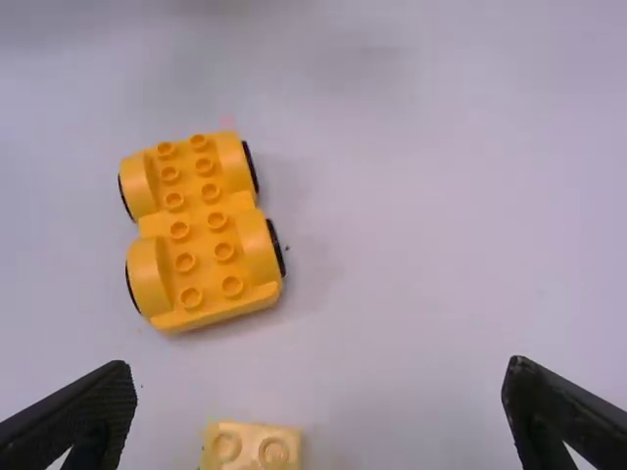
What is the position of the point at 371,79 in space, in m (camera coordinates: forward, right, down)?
(0.246, 0.037, -0.103)

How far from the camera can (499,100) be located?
0.236 metres

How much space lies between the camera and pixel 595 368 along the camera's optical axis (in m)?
0.156

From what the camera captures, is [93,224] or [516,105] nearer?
[93,224]

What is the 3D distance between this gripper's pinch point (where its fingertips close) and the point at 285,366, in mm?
66

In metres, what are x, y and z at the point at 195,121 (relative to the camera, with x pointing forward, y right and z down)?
(0.228, -0.071, -0.070)

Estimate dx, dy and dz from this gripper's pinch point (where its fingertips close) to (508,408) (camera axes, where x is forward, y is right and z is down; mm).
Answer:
(-2, 47, 6)

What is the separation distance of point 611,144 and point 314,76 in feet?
0.589

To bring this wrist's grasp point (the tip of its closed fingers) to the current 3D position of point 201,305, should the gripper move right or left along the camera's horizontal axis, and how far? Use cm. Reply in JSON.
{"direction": "left", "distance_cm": 4.4}

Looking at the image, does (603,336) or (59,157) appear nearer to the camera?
(603,336)

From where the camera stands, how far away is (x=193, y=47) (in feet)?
0.865

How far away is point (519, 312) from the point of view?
0.168m

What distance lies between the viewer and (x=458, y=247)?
0.184 metres

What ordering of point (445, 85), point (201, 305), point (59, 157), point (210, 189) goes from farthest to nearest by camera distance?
1. point (445, 85)
2. point (59, 157)
3. point (210, 189)
4. point (201, 305)

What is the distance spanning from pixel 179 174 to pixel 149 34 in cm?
16.1

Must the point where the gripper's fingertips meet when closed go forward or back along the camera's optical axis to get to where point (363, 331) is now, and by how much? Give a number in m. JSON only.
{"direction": "forward", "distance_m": 0.069}

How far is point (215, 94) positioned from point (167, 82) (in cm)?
3.5

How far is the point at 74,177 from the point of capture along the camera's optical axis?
0.207 m

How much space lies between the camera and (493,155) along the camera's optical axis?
0.213 metres

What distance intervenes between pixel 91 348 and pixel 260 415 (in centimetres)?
7.8

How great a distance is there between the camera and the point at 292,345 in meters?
0.161

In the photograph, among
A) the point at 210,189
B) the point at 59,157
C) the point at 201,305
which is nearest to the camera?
the point at 201,305

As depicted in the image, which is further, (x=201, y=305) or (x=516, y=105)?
(x=516, y=105)

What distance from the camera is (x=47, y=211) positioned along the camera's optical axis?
0.196 m

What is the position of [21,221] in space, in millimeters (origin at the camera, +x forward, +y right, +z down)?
(193, -149, -9)

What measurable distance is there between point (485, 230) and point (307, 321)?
0.099 m

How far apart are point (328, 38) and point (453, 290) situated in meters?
0.196
